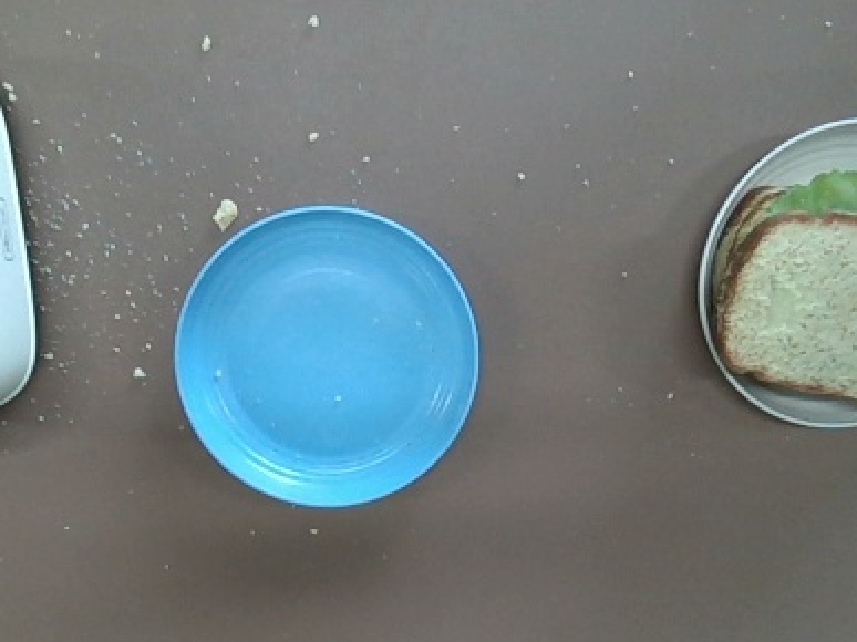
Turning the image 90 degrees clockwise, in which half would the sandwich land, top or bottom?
bottom

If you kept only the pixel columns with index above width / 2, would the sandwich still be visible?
yes

